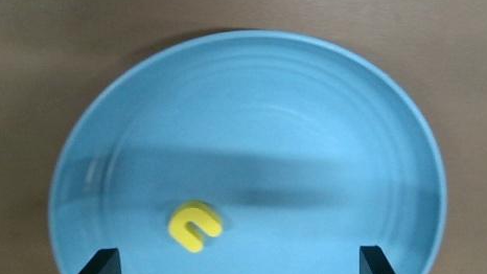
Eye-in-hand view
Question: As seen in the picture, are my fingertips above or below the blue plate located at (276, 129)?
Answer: below

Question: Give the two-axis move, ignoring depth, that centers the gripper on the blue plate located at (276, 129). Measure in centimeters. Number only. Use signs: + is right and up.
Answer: 1.6, 4.2

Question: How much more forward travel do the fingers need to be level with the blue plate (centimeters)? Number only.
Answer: 4.9

